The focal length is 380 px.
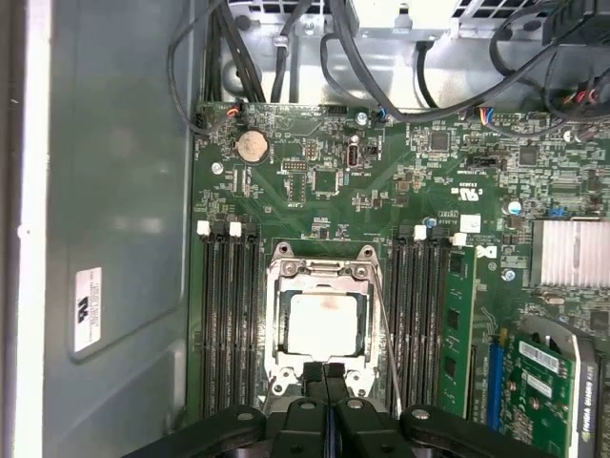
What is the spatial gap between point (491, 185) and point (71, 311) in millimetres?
242

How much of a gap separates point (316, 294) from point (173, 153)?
12.4 centimetres

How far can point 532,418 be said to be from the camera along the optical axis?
204mm

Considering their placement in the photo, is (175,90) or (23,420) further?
(175,90)

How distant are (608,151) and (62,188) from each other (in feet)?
1.00

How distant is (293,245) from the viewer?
0.825 feet

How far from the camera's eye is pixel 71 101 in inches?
4.67

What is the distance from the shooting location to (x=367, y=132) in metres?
0.25

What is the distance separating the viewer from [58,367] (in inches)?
5.05

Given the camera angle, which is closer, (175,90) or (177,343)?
(175,90)

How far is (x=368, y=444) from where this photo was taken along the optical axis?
3.55 inches

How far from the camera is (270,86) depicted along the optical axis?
0.873 ft

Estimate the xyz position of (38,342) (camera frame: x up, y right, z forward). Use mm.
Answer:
(-31, -75, 106)

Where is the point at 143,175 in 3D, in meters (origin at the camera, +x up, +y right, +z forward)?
(0.029, -0.078, 0.186)

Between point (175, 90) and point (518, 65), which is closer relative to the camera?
point (175, 90)

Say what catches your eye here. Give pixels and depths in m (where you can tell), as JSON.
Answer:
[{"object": "cover", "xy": [323, 270], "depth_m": 0.245}, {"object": "board", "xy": [315, 204], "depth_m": 0.251}, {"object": "thin wire lever", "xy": [388, 338]}, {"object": "cpu", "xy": [324, 323], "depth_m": 0.244}]

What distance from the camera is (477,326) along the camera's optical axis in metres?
0.25

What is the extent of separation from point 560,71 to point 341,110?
147 mm
